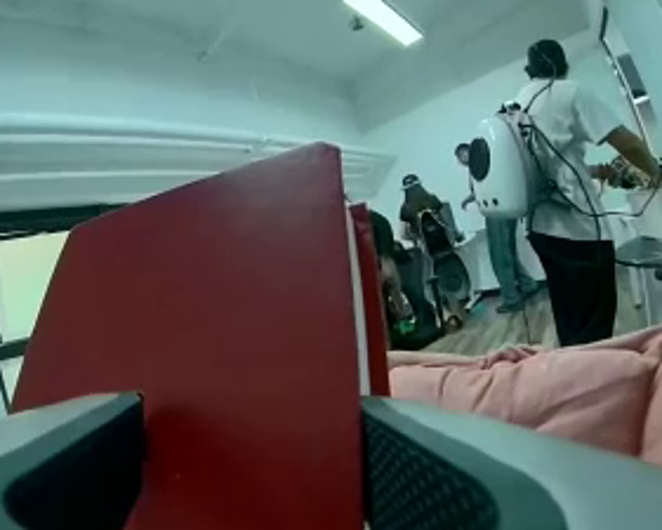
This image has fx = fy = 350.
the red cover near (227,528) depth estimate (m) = 0.073
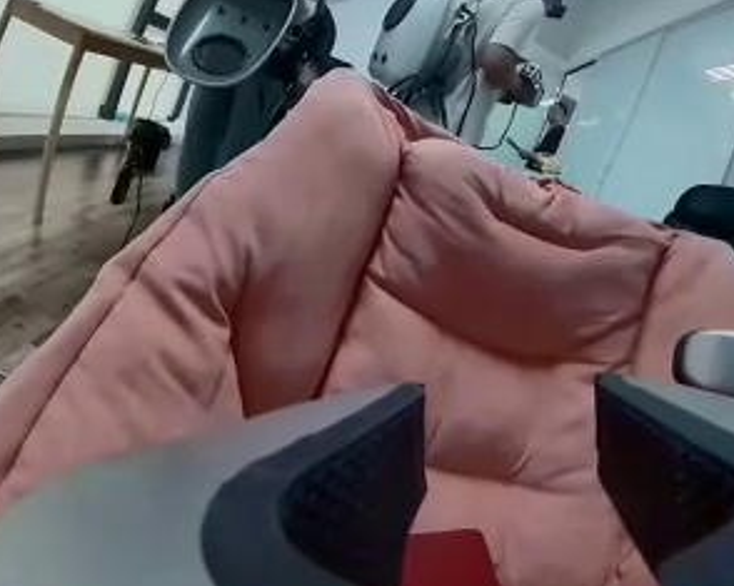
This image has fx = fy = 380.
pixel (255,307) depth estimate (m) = 0.313
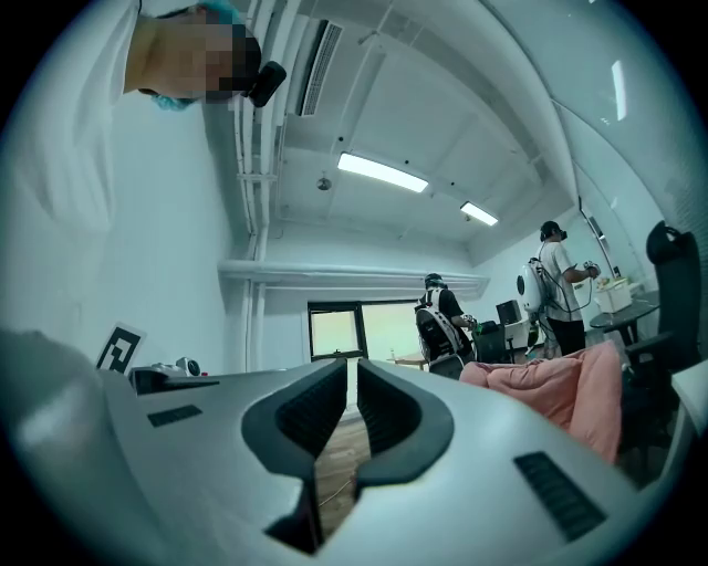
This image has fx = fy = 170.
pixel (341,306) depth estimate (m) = 2.777
